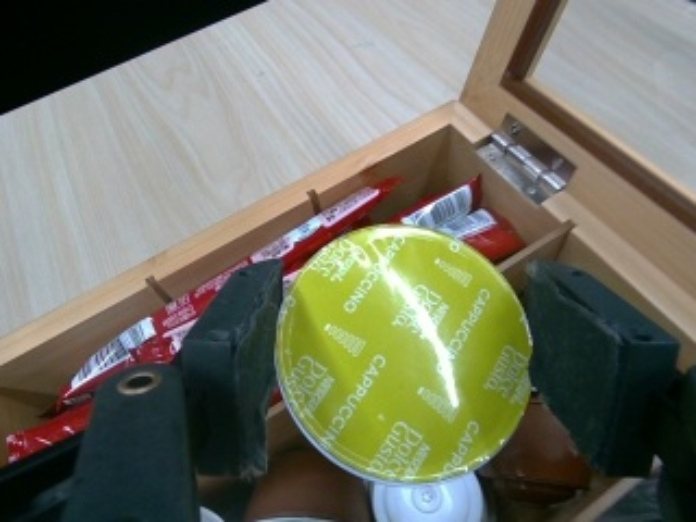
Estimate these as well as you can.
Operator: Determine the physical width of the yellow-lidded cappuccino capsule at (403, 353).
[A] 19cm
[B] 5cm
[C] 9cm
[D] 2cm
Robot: B
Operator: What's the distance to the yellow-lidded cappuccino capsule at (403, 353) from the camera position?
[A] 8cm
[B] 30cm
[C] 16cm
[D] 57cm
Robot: A
